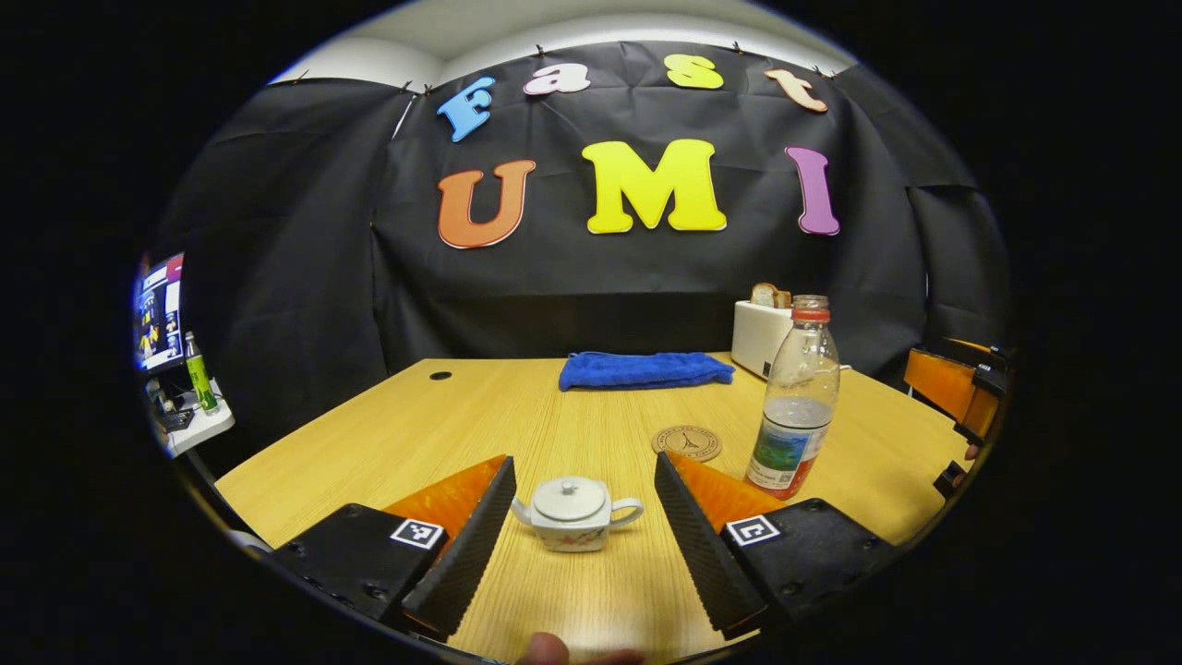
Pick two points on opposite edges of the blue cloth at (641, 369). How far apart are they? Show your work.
True size ≈ 34.7 cm
Edge pixels: (561, 372), (734, 367)
Size in pixels = √((734 − 561)² + (372 − 367)²) = 173 px
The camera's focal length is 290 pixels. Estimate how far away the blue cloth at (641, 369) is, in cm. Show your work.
Depth = focal length × true size / size in pixels = 290 × 34.7 / 173 = 58.2 cm
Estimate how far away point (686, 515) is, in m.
0.09
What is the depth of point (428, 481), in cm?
25.4
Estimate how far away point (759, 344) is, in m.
0.51
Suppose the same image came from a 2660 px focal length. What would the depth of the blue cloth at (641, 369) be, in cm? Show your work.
Depth = focal length × true size / size in pixels = 2660 × 34.7 / 173 = 533.5 cm
